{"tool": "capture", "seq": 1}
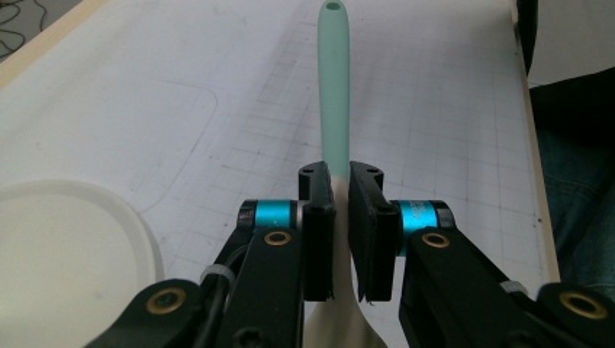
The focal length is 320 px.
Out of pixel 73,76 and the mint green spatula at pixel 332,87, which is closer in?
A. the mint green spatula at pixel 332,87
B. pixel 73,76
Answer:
A
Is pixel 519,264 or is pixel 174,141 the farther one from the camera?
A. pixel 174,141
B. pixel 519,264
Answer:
A
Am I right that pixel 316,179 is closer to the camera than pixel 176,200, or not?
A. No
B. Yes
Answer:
B
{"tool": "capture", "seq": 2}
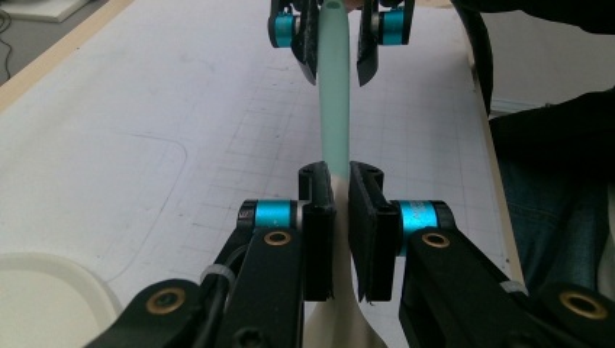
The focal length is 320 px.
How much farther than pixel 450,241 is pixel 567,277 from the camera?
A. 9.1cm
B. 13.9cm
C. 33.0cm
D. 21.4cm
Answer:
D
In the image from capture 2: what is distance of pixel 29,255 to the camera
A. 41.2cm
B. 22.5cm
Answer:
B
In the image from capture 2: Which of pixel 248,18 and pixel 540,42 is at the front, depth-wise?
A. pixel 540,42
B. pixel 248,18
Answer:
B
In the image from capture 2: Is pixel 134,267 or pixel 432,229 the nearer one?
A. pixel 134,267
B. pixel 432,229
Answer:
B
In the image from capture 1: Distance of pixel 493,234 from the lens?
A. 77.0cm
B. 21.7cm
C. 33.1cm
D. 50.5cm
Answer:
B
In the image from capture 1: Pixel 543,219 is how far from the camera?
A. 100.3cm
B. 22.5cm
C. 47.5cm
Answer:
B
